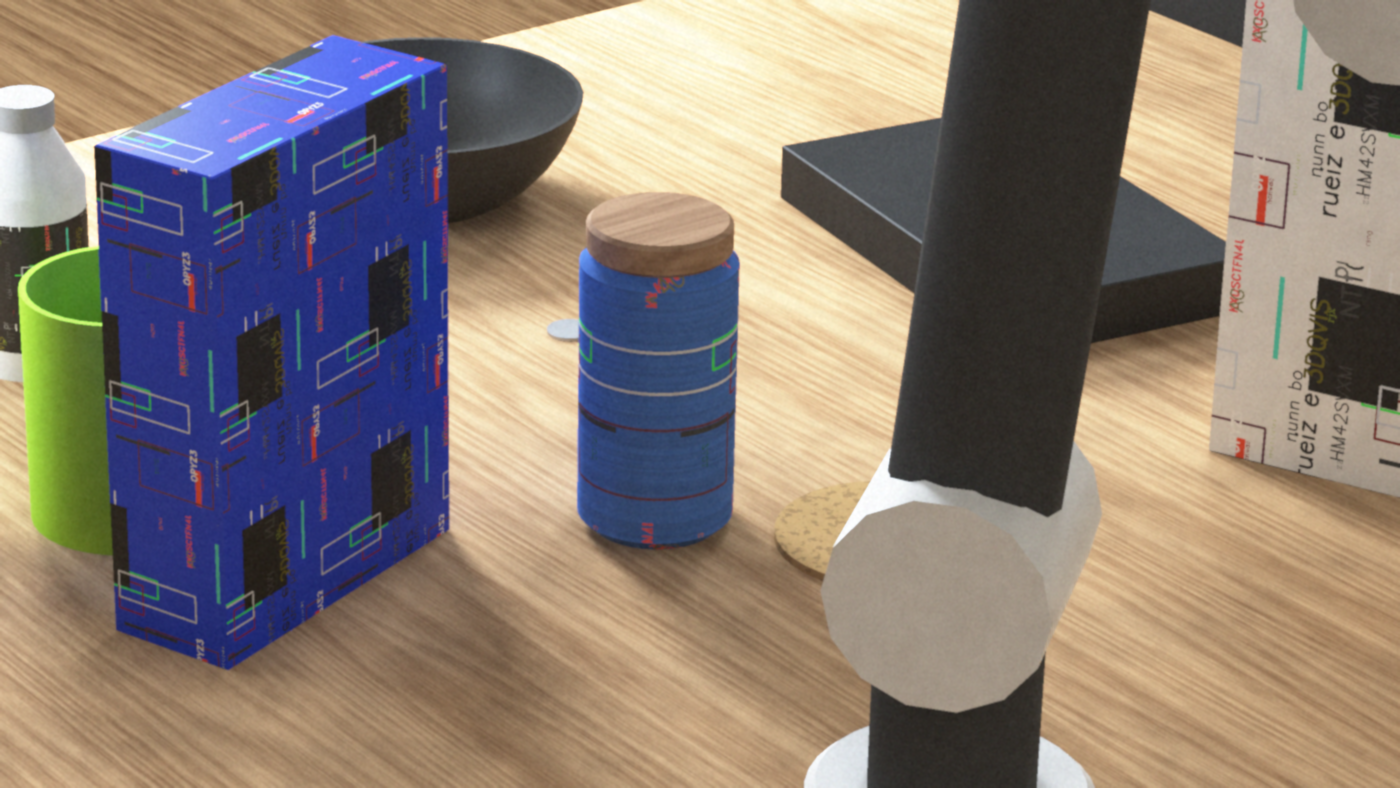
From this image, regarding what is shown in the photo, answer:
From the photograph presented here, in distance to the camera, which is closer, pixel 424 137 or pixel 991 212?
pixel 991 212

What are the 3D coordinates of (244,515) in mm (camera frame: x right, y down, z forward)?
(-188, 50, 1664)

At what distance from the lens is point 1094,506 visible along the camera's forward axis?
1.521 meters

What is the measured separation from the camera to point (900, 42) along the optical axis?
2.383 metres

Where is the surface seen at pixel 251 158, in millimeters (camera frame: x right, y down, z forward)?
(-179, -94, 1607)

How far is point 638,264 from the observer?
5.673 ft

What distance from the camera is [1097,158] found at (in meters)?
1.403

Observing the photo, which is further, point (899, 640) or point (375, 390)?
point (375, 390)

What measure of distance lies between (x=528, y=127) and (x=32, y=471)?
47.5cm

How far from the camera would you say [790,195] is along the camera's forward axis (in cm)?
215.0

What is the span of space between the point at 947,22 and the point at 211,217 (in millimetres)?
902

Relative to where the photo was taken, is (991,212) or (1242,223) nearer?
(991,212)

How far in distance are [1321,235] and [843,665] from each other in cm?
31.4

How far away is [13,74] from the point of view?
14.250 ft

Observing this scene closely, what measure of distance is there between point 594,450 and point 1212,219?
0.504 metres

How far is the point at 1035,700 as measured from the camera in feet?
4.960

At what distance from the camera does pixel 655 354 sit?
68.61 inches
